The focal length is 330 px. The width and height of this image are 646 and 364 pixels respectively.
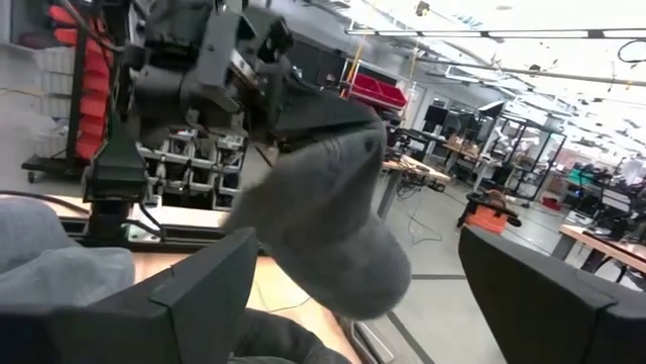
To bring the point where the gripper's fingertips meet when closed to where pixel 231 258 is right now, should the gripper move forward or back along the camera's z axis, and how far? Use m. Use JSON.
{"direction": "back", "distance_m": 0.025}

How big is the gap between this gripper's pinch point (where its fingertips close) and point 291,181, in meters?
0.116

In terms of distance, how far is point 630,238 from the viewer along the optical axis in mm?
2194

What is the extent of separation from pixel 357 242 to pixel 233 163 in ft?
6.695

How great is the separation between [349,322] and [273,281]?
158 millimetres

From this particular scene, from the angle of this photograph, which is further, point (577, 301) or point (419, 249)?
point (419, 249)

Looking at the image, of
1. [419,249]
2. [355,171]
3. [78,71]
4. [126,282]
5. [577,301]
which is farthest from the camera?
[419,249]

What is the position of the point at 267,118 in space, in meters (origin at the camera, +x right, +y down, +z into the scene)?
(-0.042, -0.048, 0.241)

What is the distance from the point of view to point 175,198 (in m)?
2.155

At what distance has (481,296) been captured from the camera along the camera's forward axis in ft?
0.298

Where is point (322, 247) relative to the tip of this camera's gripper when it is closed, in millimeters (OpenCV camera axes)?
(-12, 29, 134)

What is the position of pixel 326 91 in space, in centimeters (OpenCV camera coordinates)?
(0.2, -7.1, 25.2)

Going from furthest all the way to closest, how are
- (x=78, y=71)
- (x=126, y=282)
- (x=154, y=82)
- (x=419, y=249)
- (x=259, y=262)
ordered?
(x=419, y=249)
(x=78, y=71)
(x=259, y=262)
(x=126, y=282)
(x=154, y=82)

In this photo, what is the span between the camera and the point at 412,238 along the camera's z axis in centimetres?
325.7

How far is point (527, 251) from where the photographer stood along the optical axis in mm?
81

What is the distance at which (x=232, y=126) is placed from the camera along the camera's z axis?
256 millimetres

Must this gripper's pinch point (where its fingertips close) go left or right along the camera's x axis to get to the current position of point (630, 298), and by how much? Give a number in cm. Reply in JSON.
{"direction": "right", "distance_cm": 4.5}

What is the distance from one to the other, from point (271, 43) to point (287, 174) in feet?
0.439

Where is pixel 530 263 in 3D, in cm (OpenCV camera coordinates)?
(4.8, 1.9, 7.4)

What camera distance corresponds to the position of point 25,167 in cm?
210.7

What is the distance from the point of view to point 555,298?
0.065 m

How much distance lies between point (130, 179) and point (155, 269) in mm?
152

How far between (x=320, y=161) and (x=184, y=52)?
0.538 feet

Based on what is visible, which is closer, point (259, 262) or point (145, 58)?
point (145, 58)

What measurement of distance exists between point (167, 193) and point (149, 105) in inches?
80.70

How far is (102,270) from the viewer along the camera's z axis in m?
0.377

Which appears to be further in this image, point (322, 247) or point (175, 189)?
point (175, 189)
